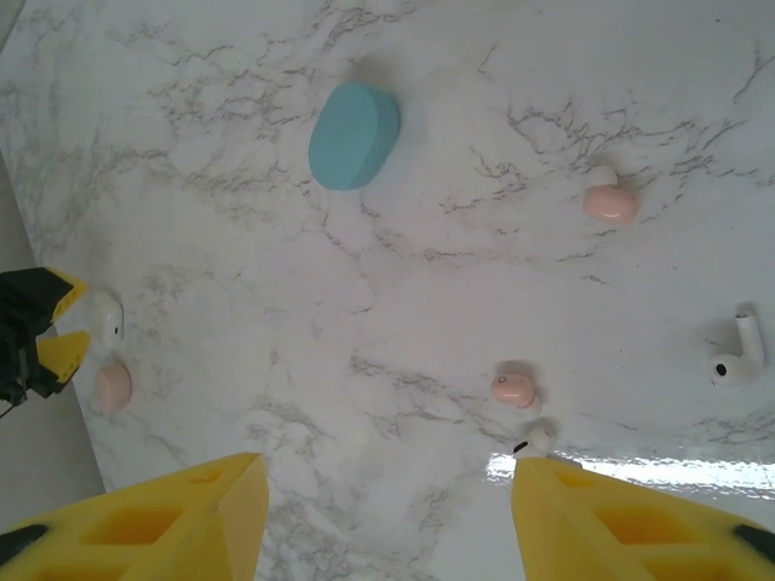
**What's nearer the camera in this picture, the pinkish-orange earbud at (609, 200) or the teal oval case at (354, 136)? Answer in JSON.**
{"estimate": "pinkish-orange earbud"}

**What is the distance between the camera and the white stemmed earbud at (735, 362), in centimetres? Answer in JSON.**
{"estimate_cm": 17.8}

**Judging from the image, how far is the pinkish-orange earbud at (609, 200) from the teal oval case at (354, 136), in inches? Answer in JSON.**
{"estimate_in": 5.2}

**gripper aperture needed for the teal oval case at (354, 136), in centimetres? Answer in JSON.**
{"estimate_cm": 4.4}

